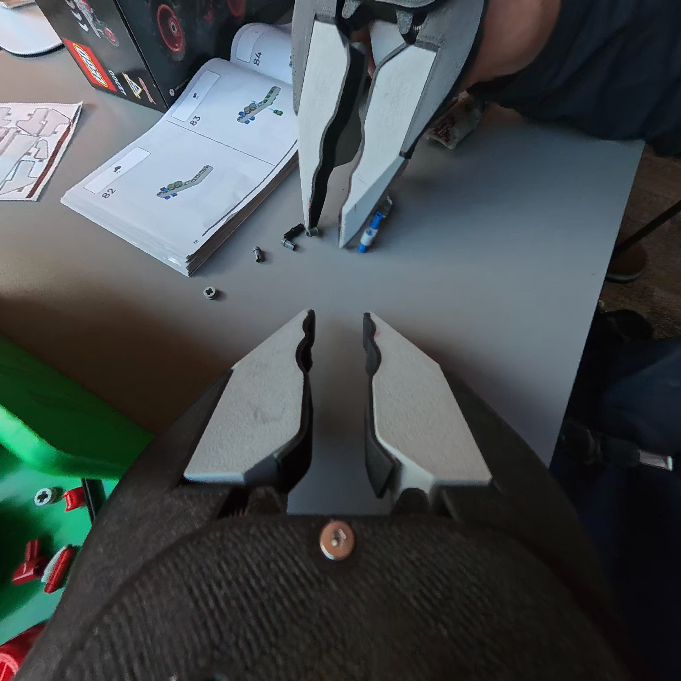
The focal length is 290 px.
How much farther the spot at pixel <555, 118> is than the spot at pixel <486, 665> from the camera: 215 millimetres.
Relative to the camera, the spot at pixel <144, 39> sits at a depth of 210 millimetres.
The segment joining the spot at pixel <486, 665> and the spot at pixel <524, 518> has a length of 26 millimetres.
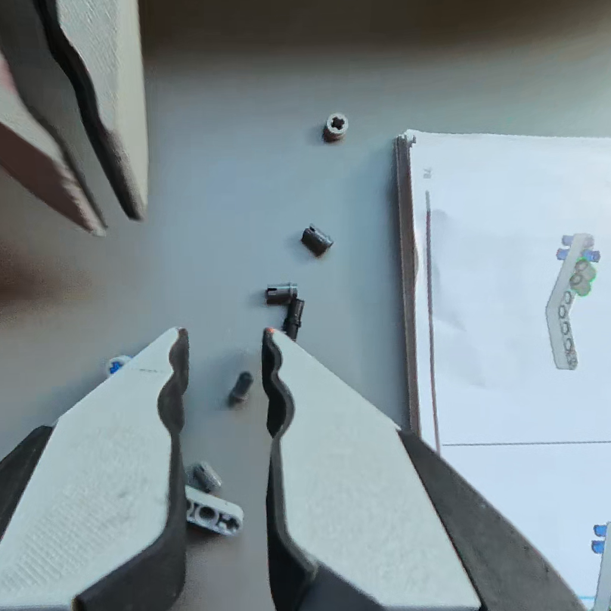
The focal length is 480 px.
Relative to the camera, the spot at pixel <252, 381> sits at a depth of 156 millimetres.
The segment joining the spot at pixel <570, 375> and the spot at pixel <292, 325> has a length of 93 millimetres.
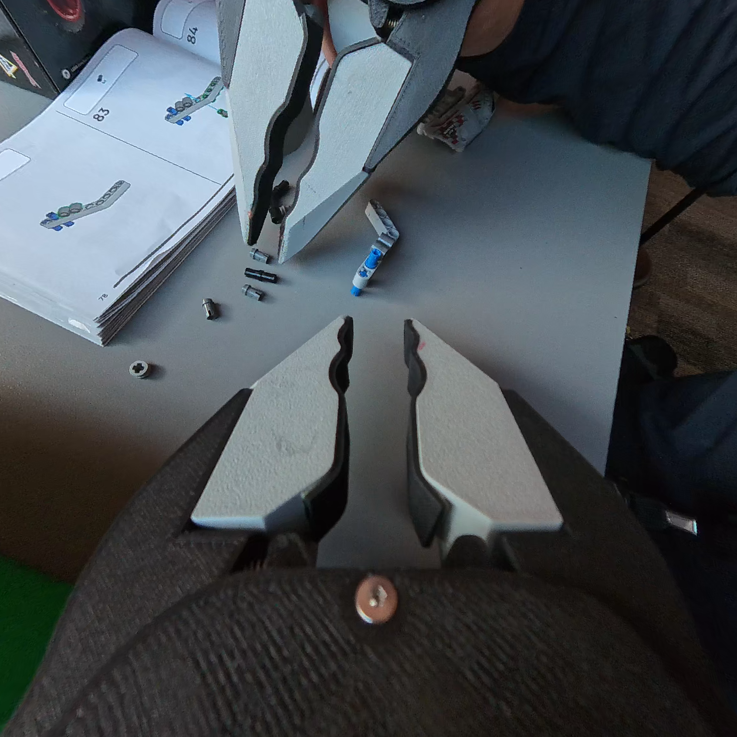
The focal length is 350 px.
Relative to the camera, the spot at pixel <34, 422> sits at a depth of 152 millimetres.
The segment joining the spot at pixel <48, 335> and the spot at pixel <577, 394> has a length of 258 millimetres.
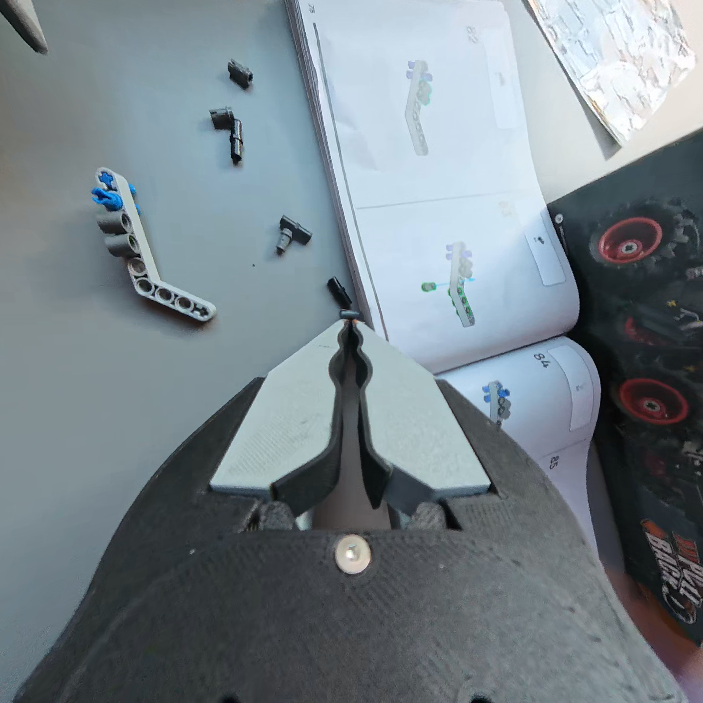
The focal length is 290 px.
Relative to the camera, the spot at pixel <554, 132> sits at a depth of 184 millimetres.
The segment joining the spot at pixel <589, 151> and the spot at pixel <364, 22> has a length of 159 millimetres.
